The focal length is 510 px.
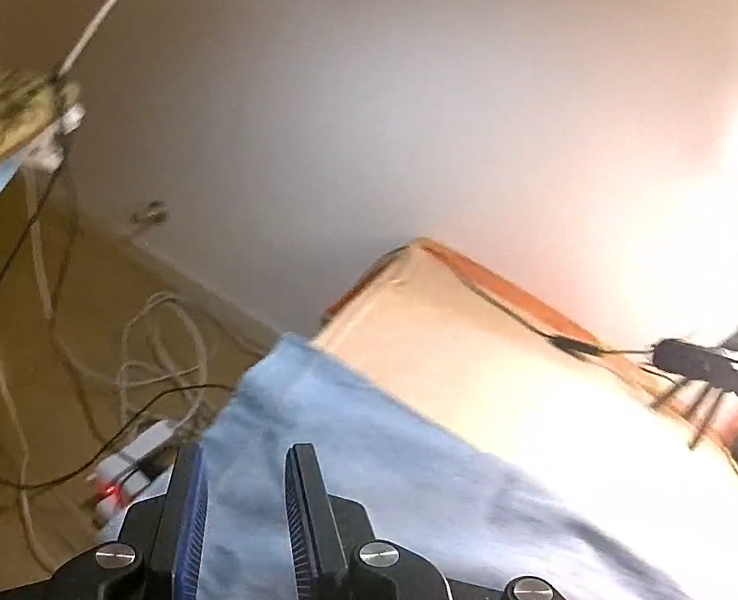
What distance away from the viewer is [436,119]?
0.703 metres

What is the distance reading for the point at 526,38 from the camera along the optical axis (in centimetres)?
61.9

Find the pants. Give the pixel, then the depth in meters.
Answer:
(421, 522), 0.299 meters

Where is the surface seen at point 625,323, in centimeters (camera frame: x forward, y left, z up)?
(71.3, -40.5, -3.1)

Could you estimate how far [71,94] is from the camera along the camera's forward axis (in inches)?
15.36

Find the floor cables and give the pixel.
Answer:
[164,349]

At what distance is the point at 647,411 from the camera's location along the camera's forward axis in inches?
23.49

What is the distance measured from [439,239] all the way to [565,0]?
16.35 inches

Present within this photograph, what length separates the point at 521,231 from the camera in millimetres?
720

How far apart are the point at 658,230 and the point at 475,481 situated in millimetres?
508

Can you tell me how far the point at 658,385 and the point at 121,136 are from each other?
1044 millimetres

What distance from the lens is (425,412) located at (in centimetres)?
41.1

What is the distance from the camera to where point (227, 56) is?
0.759 m

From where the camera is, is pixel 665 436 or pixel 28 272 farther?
pixel 28 272

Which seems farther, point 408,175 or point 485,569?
point 408,175

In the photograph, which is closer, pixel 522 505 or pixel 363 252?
pixel 522 505

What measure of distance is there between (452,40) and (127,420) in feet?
2.411

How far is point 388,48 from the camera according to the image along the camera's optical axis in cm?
68.4

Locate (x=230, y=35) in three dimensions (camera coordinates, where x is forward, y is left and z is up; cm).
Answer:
(74.4, 20.9, 44.9)
